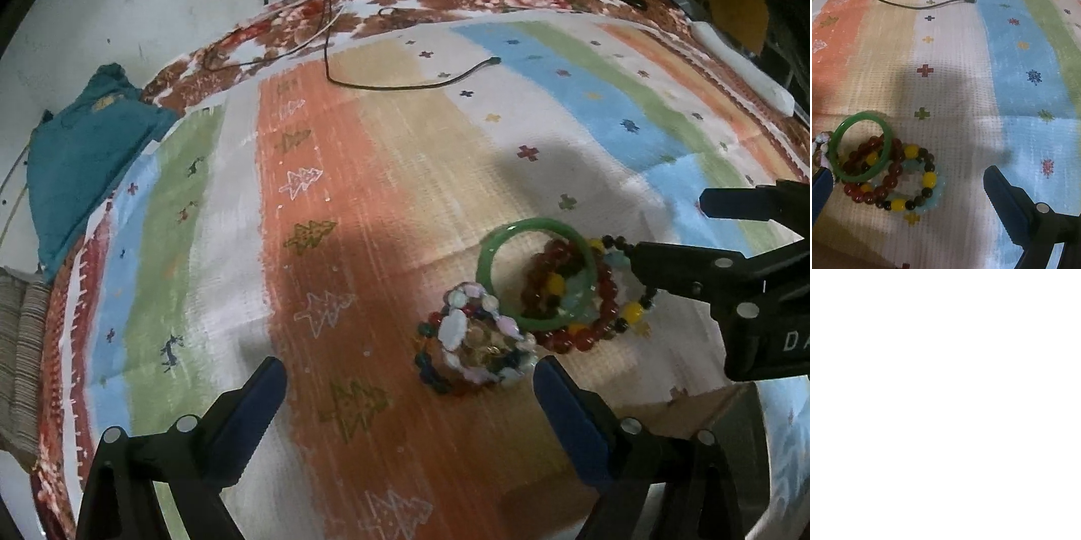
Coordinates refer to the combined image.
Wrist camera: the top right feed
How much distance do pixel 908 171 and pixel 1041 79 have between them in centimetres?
20.0

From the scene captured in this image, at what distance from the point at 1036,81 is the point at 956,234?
19.9 cm

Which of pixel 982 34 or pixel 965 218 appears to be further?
pixel 982 34

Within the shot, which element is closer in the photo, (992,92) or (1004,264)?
(1004,264)

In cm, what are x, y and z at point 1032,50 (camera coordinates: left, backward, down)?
(-13.4, -24.1, -11.9)

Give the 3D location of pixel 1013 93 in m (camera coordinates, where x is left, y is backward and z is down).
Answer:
(-0.080, -0.211, -0.046)

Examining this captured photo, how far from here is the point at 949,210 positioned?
16.8cm

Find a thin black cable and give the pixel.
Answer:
[918,8]

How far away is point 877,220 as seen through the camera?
0.162 metres

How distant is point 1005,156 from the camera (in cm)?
18.5

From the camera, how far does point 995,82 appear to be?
21.5 centimetres

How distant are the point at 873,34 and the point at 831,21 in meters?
0.113

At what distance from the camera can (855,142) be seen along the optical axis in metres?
0.185

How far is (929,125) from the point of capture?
19.4cm

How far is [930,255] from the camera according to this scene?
0.153 m

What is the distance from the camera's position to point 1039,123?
0.198 m

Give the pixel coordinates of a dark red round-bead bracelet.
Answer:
(880,188)

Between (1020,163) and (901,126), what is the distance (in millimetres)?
130

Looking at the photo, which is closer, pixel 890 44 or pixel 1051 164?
pixel 1051 164

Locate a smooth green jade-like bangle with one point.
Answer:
(860,150)
